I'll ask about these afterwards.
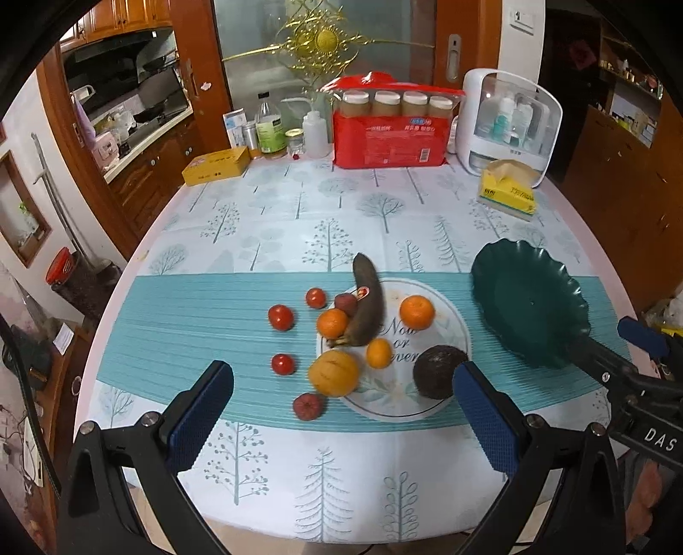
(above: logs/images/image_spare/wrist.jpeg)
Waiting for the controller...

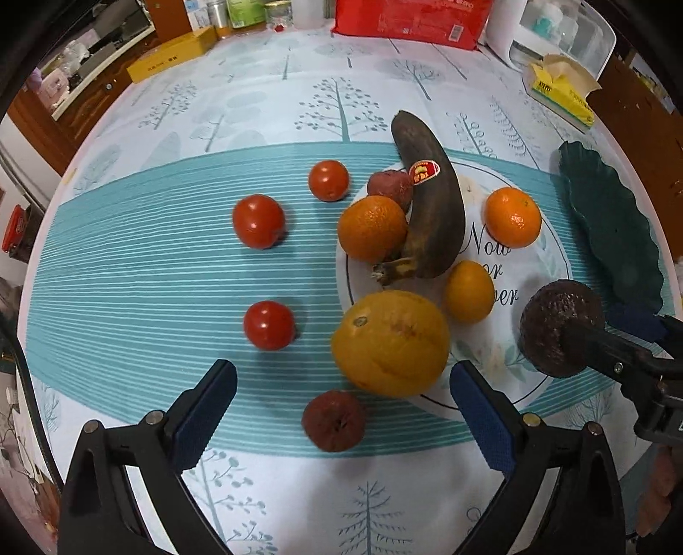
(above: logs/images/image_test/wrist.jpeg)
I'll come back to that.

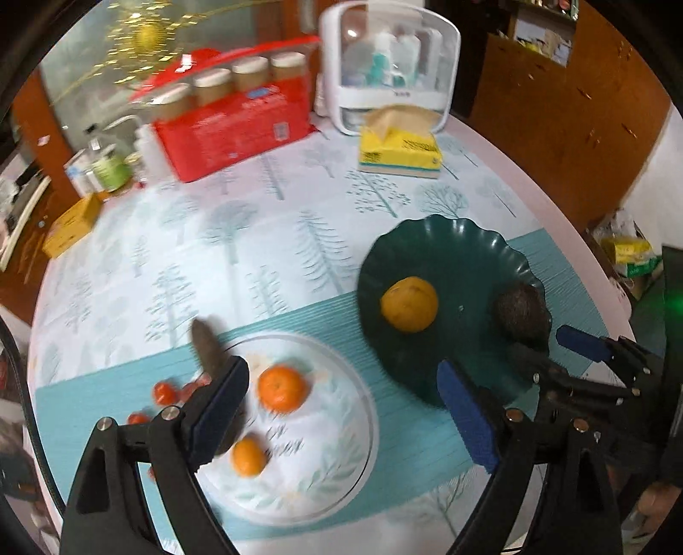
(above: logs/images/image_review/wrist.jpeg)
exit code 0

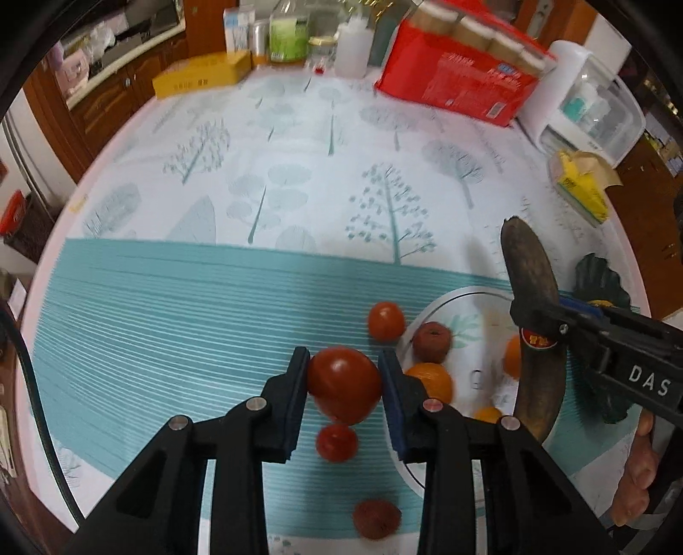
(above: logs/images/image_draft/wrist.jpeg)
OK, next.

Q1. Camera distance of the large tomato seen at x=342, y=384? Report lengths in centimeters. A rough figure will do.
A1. 10

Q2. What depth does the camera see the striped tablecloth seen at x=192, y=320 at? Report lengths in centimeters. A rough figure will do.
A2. 18

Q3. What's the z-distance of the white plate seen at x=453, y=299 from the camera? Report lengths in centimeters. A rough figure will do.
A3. 21

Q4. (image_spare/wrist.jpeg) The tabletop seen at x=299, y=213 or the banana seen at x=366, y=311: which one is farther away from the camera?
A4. tabletop

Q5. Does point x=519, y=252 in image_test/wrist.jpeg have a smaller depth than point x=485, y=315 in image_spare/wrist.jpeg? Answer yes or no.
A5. Yes.

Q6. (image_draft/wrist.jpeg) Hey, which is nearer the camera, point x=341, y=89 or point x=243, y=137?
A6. point x=243, y=137

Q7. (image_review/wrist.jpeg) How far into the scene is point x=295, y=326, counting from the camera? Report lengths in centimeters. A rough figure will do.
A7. 27

